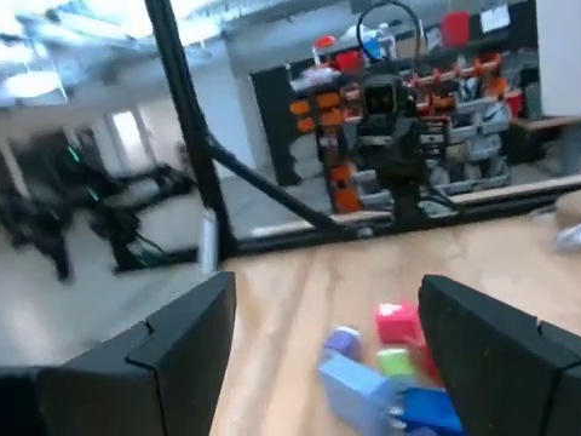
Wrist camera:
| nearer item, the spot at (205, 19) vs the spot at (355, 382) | The spot at (355, 382) |
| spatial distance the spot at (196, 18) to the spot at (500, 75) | 10.3 feet |
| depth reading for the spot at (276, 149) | 12.3 feet |
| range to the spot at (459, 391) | 0.3 feet |
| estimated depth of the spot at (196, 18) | 13.1 feet |
